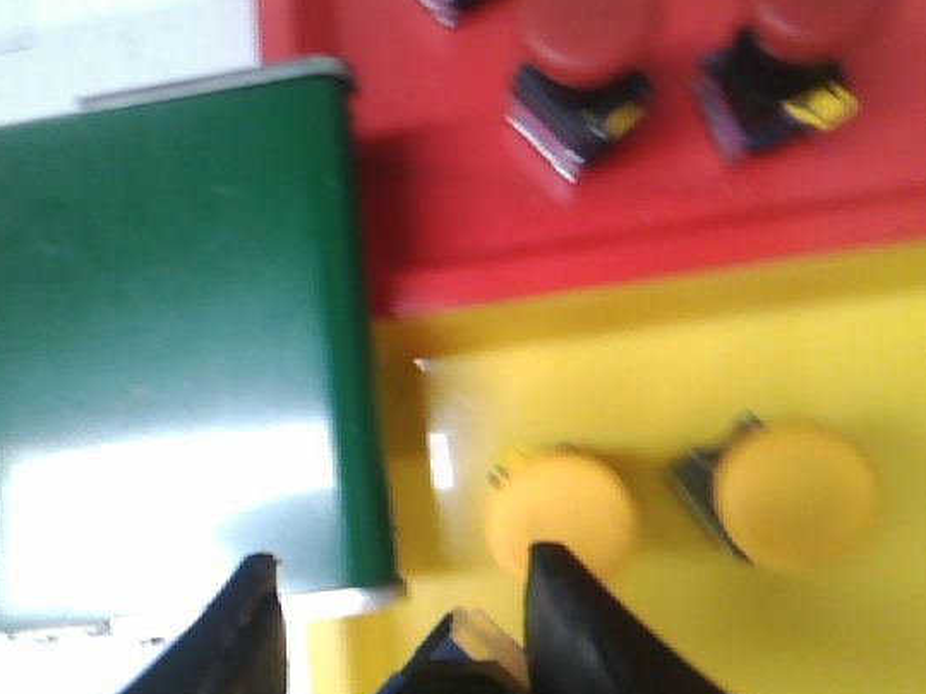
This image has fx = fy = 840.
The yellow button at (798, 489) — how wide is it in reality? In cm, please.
That'd be about 3.7 centimetres.
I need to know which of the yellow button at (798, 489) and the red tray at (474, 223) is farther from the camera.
the red tray
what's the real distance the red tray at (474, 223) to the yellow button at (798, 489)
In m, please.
Just about 0.142 metres.
